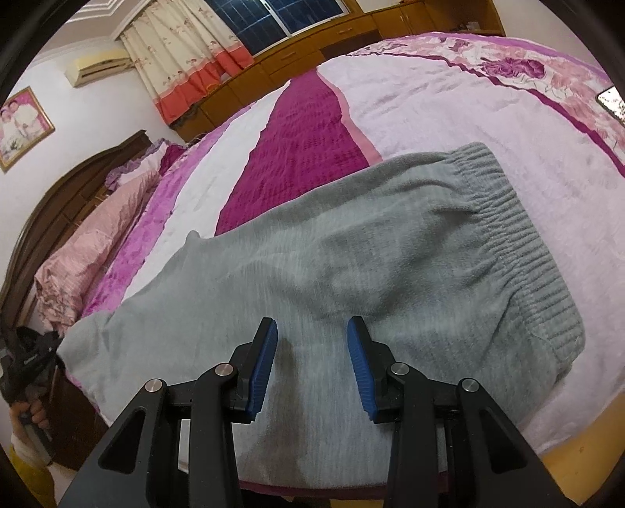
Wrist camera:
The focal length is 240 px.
The grey fleece pants located at <332, 265> appears at a camera distance of 12.9 cm.
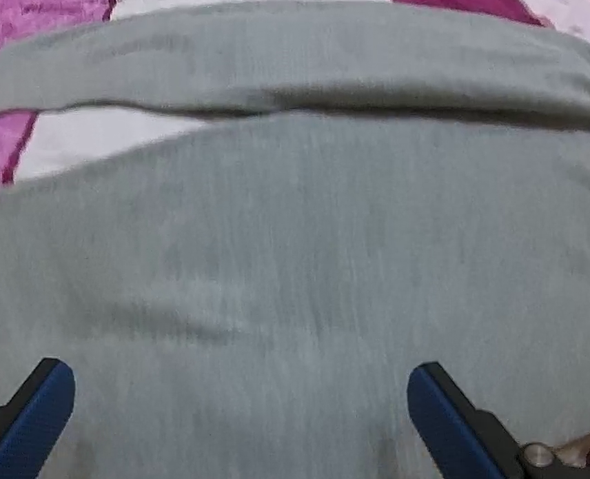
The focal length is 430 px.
The spot at <240, 260> appears at a camera distance of 17.4 cm.
